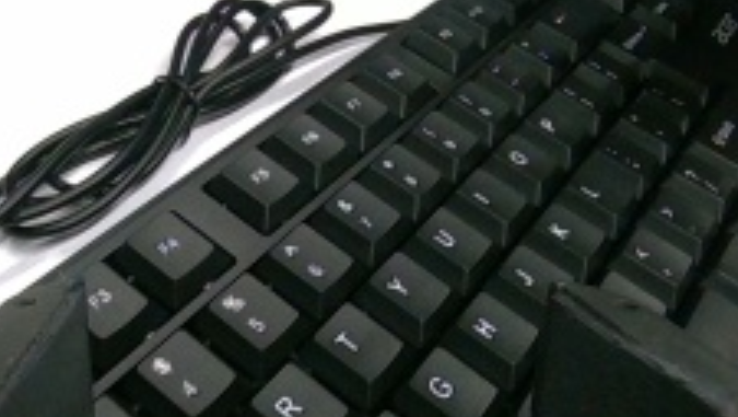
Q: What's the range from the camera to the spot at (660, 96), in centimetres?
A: It's roughly 22.9 centimetres from the lens.
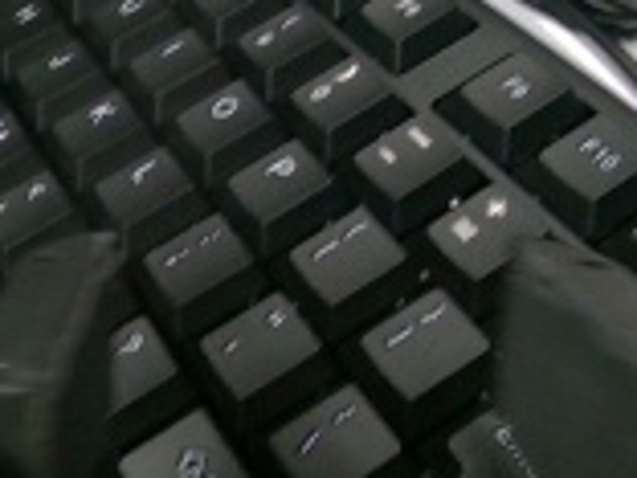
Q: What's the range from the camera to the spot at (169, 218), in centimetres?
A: It's roughly 14.8 centimetres from the lens.
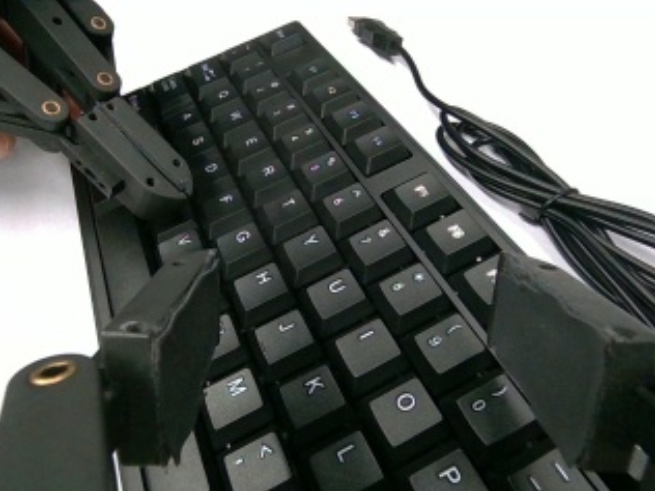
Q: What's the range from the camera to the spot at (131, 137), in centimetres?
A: It's roughly 14.9 centimetres from the lens.
